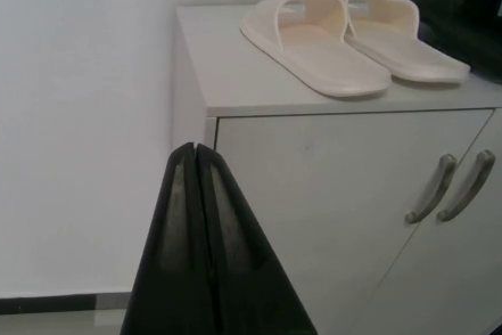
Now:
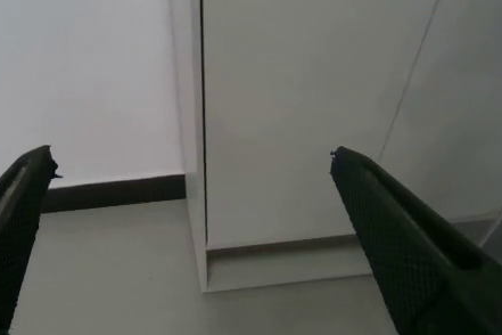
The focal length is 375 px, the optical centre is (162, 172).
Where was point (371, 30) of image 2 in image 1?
[334, 291]
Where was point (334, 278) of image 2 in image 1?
out of view
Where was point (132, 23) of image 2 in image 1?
[135, 189]
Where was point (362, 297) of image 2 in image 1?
out of view
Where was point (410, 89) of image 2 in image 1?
[361, 317]
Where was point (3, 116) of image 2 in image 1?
[10, 246]
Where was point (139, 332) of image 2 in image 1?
out of view
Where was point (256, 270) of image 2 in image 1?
out of view
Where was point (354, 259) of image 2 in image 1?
out of view
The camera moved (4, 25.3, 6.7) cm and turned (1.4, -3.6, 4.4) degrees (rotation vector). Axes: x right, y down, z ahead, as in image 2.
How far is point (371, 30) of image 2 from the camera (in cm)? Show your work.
Match in image 1: (334, 291)
Lens distortion: small
Without the rotation = (334, 291) rotated by (-1.4, 3.6, -4.4) degrees = (374, 290)
Disparity in y = 290 − 30 = 260 px
Pixels from centre = 290 − 172 = 118 px
Depth = (focal length × move down − pixels from centre × move ahead) ÷ disparity = (375 × 25.3 − 118 × 6.7) ÷ 260 = (9487.5 − 790.6) ÷ 260 = 8696.9 ÷ 260 = 33.4 cm
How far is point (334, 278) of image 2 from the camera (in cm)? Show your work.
Match in image 1: out of view, so can't triangulate
Depth by eye ≈ 58.8 cm
